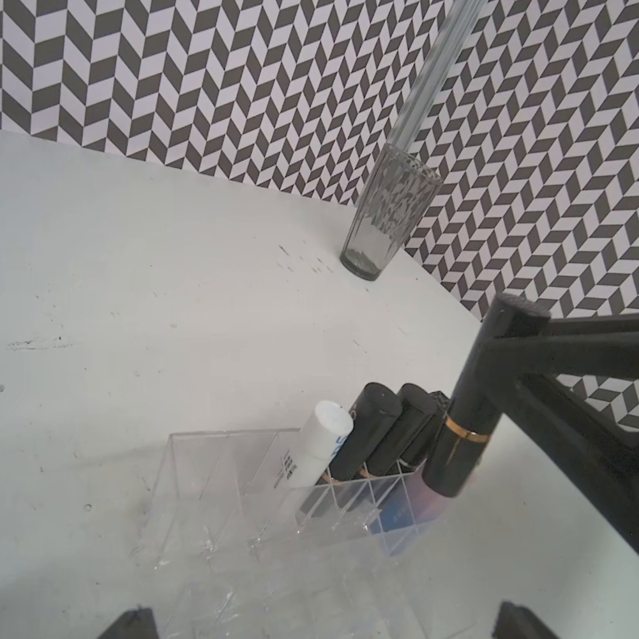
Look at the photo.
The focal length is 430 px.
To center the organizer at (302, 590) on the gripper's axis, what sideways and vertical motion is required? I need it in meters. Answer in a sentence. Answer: Go 0.003 m left and 0.114 m down.
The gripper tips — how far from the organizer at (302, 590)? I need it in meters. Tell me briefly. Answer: About 0.149 m from the organizer.
